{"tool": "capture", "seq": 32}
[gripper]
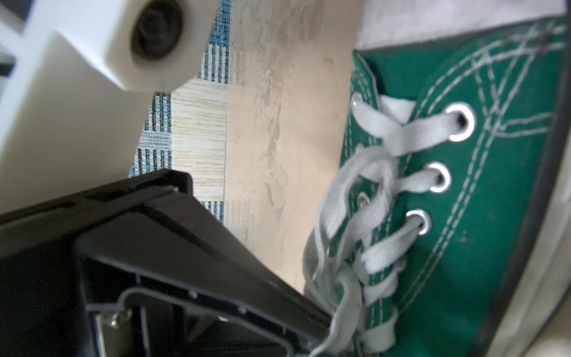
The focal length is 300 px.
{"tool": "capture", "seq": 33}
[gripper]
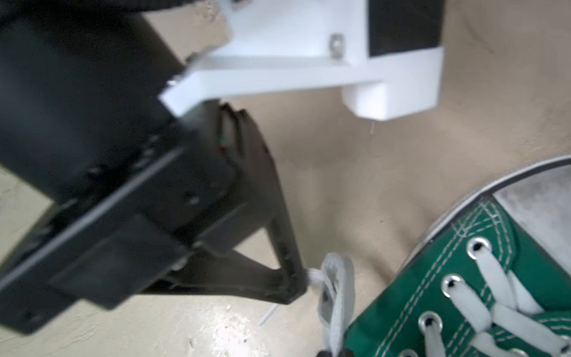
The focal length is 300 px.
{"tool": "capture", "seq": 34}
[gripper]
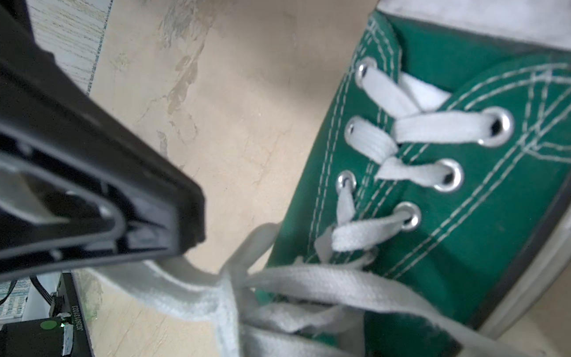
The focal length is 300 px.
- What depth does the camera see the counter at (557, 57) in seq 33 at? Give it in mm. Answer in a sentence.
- The counter at (557, 57) in seq 33 sits about 161 mm away.
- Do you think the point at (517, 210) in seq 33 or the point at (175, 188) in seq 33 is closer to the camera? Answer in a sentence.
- The point at (175, 188) in seq 33 is the nearer one.
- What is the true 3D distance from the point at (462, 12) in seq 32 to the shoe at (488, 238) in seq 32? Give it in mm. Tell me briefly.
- About 55 mm, straight-line.
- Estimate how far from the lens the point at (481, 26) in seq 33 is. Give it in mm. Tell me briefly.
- Somewhere near 189 mm.
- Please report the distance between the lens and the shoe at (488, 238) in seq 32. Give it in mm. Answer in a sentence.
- The camera is 71 mm from the shoe at (488, 238) in seq 32.
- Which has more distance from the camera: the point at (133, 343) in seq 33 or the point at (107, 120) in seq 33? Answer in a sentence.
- The point at (133, 343) in seq 33 is further.
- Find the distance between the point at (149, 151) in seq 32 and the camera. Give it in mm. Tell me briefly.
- 691 mm, roughly.
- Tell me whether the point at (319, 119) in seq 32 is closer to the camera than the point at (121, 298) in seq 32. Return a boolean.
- False
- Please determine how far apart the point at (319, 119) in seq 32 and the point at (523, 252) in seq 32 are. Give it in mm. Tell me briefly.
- About 181 mm.
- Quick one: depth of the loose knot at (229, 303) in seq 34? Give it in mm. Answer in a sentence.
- It's 79 mm away.
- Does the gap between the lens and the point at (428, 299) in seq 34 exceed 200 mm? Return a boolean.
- False
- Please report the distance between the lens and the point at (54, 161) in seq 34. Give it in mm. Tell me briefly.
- 69 mm, roughly.
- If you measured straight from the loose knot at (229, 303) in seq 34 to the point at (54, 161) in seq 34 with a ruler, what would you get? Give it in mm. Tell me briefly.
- Roughly 47 mm in a straight line.
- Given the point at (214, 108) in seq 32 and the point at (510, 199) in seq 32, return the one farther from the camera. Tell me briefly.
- Probably the point at (214, 108) in seq 32.
